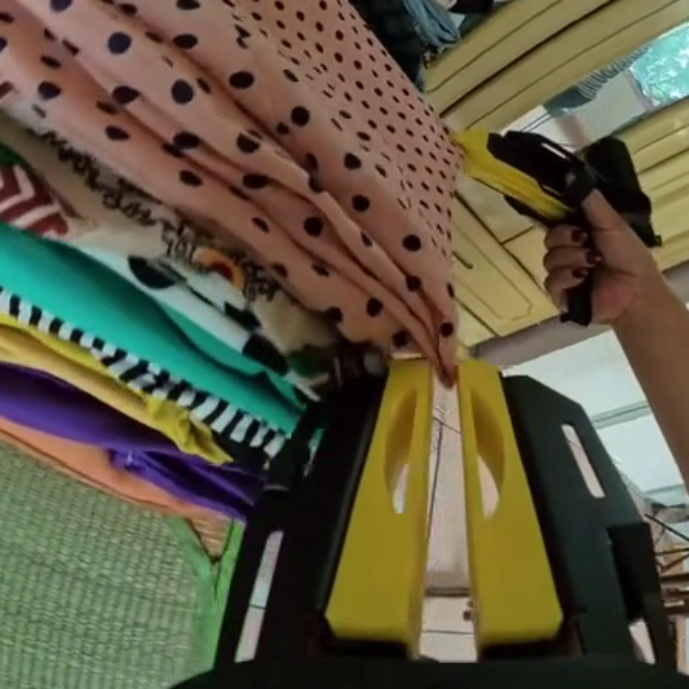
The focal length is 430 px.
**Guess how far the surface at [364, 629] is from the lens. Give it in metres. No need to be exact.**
about 0.06 m

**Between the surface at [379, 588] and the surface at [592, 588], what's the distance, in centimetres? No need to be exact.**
about 4 cm

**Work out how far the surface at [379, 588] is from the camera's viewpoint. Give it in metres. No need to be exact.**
about 0.07 m

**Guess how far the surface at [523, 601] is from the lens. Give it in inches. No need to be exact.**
about 2 in

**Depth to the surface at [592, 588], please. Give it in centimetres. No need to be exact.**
about 6 cm

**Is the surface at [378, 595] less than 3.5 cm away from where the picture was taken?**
nope

